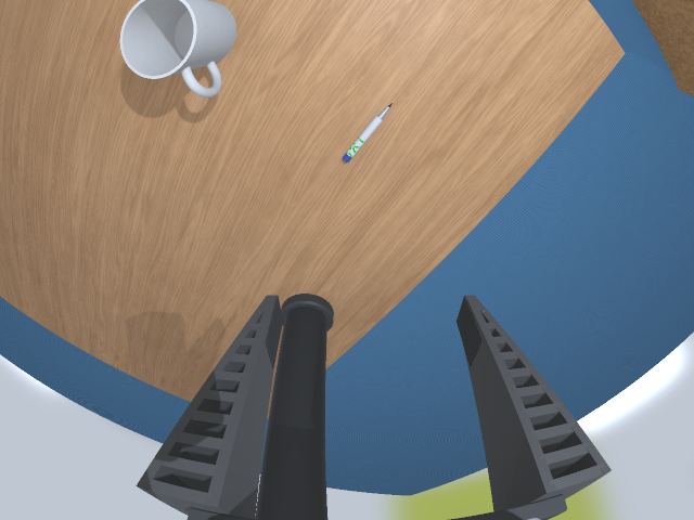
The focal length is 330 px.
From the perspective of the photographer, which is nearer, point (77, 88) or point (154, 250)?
point (77, 88)

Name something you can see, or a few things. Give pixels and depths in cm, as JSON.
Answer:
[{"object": "pen", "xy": [365, 134], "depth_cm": 36.2}, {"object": "mug", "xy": [170, 37], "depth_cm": 27.4}]

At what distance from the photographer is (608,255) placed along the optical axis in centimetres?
151.7

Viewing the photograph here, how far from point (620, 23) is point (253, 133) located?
157.0 centimetres

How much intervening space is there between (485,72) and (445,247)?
9.96 inches

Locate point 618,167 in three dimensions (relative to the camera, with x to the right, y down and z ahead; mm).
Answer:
(1335, -456, 1189)

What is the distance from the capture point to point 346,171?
1.312 feet

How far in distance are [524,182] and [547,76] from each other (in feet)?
3.625

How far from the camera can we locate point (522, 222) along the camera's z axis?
140.0 centimetres

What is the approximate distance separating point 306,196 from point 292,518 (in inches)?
14.40

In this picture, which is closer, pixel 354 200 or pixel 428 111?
pixel 428 111

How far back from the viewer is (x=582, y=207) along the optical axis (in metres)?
1.336

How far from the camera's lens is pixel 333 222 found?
445 millimetres

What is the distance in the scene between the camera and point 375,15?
0.284 meters

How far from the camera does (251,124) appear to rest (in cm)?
35.9

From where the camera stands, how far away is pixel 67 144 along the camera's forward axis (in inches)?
13.74

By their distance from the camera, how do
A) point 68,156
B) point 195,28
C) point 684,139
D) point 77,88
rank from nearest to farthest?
point 195,28, point 77,88, point 68,156, point 684,139

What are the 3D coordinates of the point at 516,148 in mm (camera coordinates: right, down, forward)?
(221, -145, 374)
